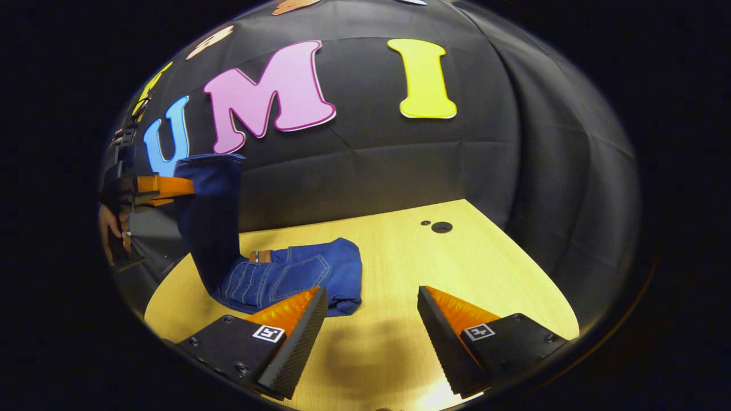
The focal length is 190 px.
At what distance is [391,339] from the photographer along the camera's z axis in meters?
0.19

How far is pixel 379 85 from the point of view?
31.5 centimetres

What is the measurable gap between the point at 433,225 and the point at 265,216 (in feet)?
1.53

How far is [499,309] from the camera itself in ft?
0.58

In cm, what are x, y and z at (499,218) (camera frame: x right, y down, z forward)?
(51.1, 3.6, 56.6)

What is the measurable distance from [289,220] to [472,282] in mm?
490

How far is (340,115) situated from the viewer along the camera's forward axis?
0.35 m

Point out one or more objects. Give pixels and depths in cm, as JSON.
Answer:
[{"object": "jeans", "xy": [285, 277], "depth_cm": 29.8}]

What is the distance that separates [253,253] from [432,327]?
16.53 inches

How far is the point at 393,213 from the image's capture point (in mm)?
504

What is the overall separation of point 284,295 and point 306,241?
8.30 inches

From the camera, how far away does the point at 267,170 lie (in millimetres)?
402

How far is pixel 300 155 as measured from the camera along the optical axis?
39.4 centimetres

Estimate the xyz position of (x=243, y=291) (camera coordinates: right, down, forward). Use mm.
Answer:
(-247, 184, 268)

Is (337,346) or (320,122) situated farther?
(320,122)

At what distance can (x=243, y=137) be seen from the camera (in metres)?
0.34

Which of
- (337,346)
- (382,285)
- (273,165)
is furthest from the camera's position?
(273,165)

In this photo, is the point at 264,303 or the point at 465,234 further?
the point at 465,234
